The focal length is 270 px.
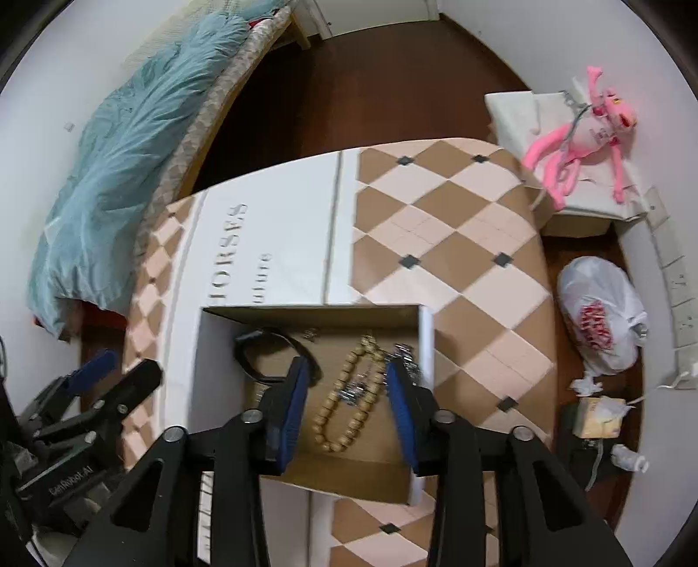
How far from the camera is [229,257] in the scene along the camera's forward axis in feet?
0.98

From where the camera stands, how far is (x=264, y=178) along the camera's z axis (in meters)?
0.32

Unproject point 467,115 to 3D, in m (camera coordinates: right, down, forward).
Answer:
(0.466, -0.704, 0.794)

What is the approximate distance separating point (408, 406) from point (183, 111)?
769mm

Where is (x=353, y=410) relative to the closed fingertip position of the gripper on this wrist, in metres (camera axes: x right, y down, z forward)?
(0.004, 0.057, 0.079)

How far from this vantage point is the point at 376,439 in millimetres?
197

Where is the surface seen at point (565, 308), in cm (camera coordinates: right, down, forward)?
(50.3, 2.6, 47.0)

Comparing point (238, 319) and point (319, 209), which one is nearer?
point (238, 319)

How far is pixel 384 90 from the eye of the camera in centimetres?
95.3

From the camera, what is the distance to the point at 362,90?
39.19 inches

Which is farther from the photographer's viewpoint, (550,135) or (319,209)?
(550,135)

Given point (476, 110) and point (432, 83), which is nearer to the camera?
point (476, 110)

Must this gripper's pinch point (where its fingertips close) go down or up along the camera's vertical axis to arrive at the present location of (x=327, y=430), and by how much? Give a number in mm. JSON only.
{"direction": "down", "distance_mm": 77}

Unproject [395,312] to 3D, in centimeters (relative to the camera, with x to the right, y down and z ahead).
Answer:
(3.0, 1.0, 16.5)

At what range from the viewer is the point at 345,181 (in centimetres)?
27.8

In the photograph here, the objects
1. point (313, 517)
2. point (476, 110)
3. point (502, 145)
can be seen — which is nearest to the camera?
point (313, 517)

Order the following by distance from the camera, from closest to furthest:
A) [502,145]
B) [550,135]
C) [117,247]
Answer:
[117,247]
[550,135]
[502,145]

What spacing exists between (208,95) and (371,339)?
84.0cm

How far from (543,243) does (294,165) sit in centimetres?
66.1

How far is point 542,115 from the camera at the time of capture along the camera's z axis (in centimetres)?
46.7

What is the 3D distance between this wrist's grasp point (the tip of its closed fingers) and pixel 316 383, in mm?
107

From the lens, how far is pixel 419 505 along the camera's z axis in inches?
6.64

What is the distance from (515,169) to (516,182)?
0.89 inches

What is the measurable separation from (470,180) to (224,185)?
13.12 inches

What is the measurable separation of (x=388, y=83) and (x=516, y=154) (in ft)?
2.77

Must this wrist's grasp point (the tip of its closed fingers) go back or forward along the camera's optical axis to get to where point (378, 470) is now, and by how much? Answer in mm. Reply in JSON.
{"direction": "forward", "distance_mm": 46}

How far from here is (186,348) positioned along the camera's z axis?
0.29 m
